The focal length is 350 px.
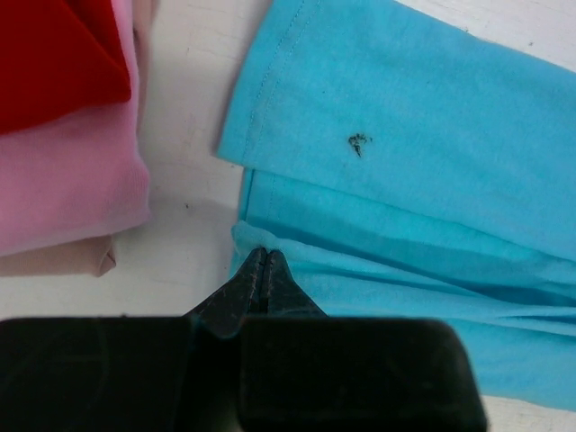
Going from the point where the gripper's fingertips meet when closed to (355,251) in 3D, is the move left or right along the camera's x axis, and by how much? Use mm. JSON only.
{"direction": "right", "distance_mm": 47}

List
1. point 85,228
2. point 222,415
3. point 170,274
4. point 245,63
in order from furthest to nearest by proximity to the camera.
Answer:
point 170,274
point 245,63
point 85,228
point 222,415

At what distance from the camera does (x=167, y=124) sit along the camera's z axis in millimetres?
173

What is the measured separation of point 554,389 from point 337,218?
0.19 metres

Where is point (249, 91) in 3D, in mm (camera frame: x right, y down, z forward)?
(-15, -62, 171)

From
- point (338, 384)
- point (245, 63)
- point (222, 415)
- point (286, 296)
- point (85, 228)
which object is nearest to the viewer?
point (338, 384)

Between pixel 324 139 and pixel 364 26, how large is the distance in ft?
0.19

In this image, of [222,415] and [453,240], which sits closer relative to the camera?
[222,415]

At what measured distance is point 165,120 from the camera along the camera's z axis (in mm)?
172

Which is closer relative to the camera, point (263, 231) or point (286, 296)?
point (286, 296)

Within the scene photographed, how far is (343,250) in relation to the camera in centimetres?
19.5

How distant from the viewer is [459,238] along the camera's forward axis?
20.3cm

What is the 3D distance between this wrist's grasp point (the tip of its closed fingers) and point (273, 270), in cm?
3.3

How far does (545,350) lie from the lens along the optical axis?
21.9cm

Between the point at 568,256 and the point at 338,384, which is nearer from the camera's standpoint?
the point at 338,384

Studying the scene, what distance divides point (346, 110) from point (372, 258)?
0.268 ft

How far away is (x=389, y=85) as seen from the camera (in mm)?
178

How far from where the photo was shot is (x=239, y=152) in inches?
6.95

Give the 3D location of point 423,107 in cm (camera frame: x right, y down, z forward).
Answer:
(7.4, -5.8, 18.2)

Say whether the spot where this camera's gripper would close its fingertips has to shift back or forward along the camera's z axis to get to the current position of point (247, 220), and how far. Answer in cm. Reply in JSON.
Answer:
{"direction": "forward", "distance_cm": 3.7}

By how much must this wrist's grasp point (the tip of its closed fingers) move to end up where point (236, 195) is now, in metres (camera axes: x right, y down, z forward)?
(-0.018, -0.029, 0.036)

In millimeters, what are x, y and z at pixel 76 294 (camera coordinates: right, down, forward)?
(-110, 41, 189)

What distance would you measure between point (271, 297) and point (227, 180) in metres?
0.10

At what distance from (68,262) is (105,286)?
3.8cm

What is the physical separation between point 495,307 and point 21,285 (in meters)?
0.26

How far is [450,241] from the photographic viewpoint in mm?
202

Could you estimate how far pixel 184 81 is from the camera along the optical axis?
0.553ft
